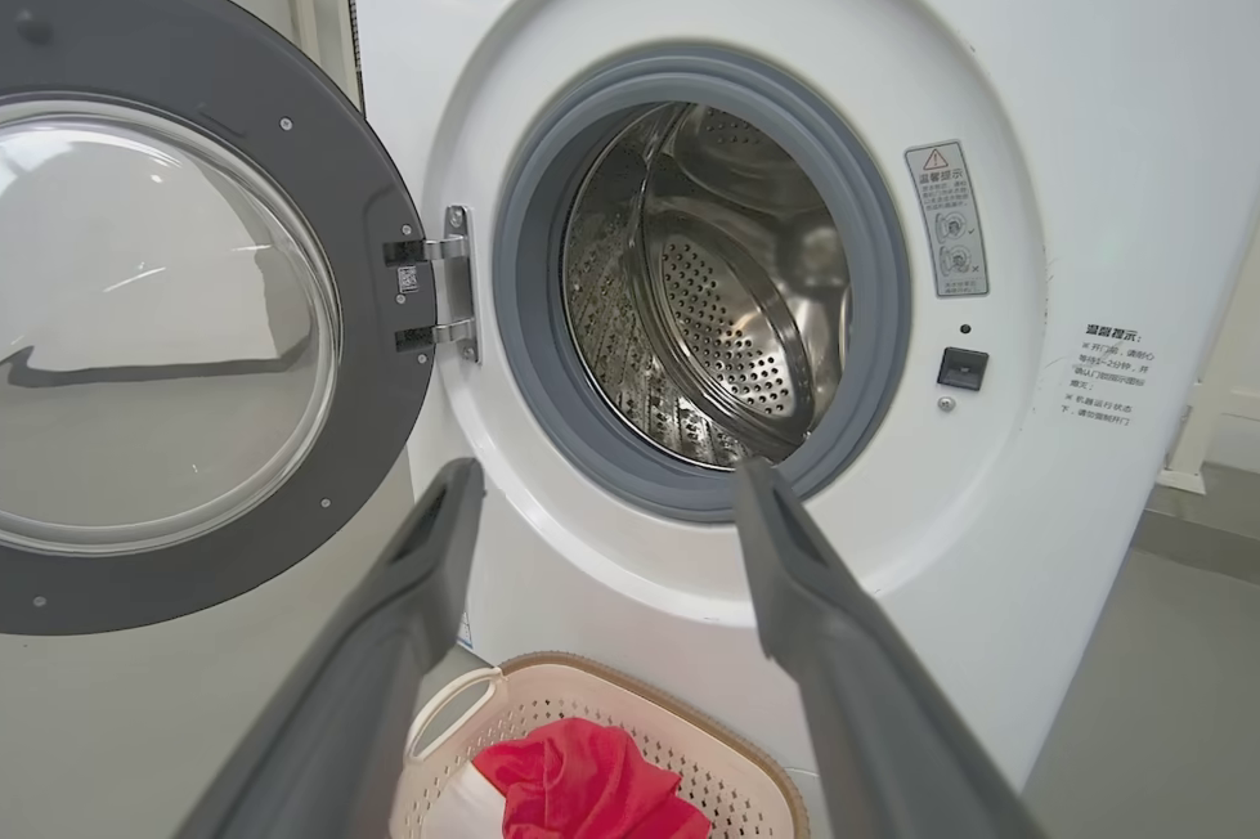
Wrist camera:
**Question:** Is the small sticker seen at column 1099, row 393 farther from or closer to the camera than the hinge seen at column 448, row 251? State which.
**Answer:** Closer

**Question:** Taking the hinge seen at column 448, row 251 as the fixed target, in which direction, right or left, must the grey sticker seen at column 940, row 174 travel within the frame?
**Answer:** Left

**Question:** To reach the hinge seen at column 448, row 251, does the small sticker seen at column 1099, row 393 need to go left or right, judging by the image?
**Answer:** Left

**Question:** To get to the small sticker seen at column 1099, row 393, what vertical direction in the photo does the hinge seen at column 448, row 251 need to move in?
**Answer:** Down

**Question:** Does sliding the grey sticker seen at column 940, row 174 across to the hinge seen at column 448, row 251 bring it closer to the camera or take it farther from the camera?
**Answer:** Farther

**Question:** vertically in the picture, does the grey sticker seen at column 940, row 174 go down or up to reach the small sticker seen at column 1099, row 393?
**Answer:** Down

